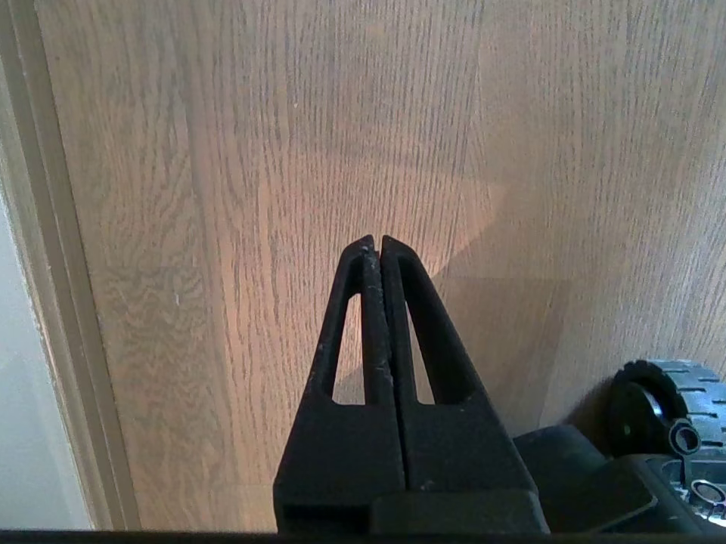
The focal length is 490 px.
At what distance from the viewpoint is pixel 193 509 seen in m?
0.624

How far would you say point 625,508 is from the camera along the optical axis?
1.160 ft

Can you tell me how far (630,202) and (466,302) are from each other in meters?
0.182

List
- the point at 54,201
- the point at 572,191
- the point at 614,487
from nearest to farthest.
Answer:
the point at 614,487 < the point at 54,201 < the point at 572,191

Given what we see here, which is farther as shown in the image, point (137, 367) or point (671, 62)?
point (137, 367)

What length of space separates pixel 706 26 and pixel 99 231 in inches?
22.37

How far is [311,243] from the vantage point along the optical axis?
0.488m

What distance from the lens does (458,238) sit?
494 millimetres

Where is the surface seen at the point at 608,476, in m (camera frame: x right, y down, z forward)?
(0.186, 0.156, 0.382)

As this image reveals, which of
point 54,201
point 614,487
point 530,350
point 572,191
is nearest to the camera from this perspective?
point 614,487

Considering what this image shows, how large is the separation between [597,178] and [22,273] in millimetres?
522

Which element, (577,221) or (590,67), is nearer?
(590,67)

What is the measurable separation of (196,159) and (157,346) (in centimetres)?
21.1

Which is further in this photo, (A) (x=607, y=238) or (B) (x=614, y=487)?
(A) (x=607, y=238)

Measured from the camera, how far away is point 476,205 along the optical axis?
481mm

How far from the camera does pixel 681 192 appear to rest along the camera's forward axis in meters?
0.487

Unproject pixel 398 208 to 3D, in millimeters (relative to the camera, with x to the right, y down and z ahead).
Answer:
(32, -60, 479)

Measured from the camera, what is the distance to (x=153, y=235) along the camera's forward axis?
0.473 meters

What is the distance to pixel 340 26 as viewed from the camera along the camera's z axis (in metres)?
0.412

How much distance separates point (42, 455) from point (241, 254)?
266 mm

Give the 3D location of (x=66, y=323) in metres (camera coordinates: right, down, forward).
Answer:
(-0.278, 0.048, 0.444)

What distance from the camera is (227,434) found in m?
0.577

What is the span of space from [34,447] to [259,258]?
0.269 m
